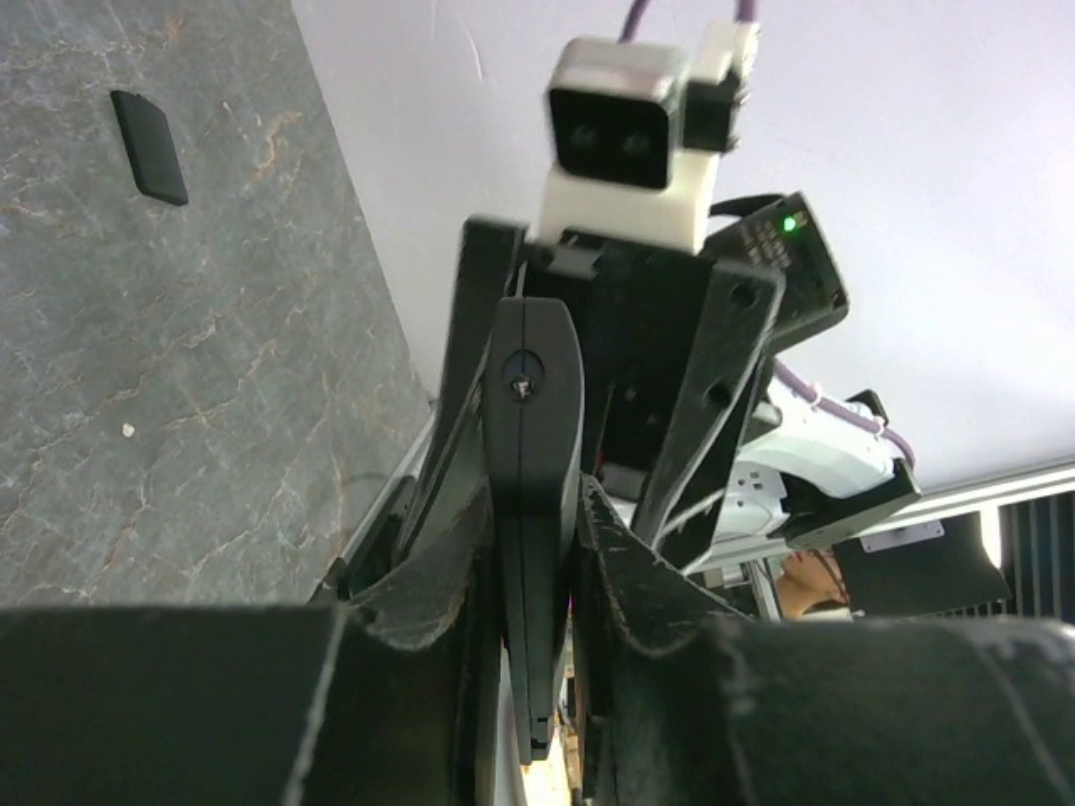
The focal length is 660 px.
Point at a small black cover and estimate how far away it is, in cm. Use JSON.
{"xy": [143, 125], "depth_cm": 36.8}
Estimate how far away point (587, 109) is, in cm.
20.8
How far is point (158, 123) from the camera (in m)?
0.381
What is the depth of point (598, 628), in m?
0.081
